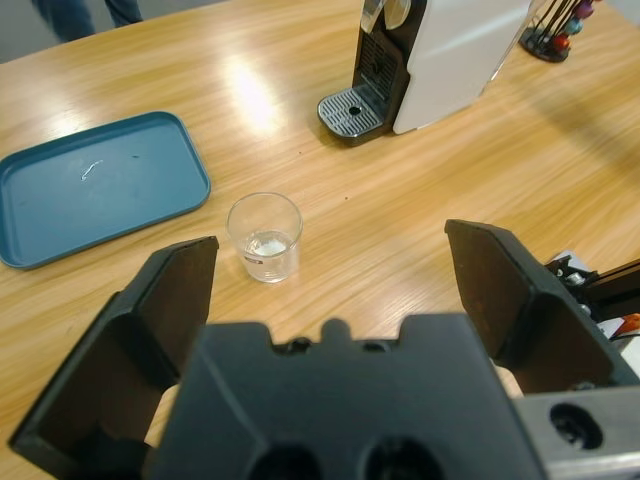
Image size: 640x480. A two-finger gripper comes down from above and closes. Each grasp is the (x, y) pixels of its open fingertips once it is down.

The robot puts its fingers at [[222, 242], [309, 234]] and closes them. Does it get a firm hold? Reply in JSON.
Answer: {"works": true}

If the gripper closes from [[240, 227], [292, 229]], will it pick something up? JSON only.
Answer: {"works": false, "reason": "too_narrow"}

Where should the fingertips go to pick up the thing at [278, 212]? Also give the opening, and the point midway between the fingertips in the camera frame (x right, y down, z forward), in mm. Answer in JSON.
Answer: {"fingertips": [[222, 241], [308, 227]], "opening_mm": 90, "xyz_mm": [-63, -27, 313]}

